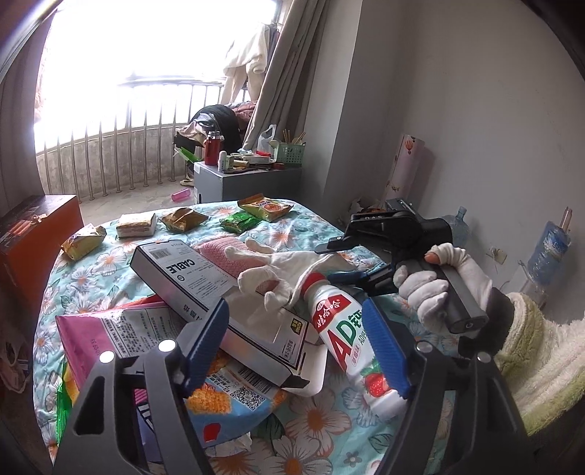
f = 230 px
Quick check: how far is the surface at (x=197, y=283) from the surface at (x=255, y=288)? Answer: about 6.6cm
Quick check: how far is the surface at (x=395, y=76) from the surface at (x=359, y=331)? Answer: about 191.9cm
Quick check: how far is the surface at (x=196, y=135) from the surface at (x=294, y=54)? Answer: about 87.8cm
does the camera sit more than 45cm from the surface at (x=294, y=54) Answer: yep
